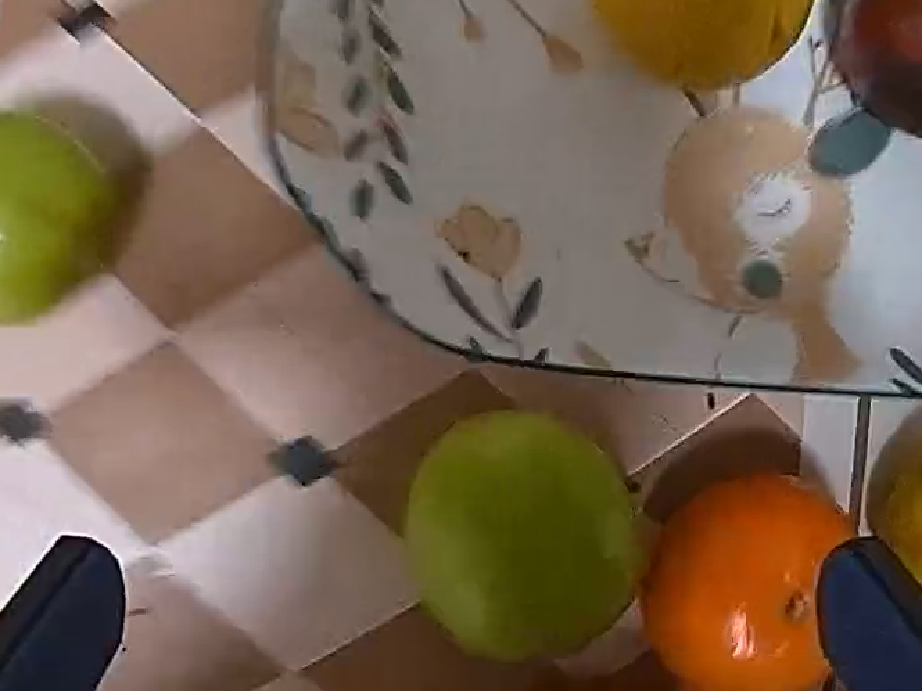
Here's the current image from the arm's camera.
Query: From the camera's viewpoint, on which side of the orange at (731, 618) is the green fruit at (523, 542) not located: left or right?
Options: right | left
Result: right
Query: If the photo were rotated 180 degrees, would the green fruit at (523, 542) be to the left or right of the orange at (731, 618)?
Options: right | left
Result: right
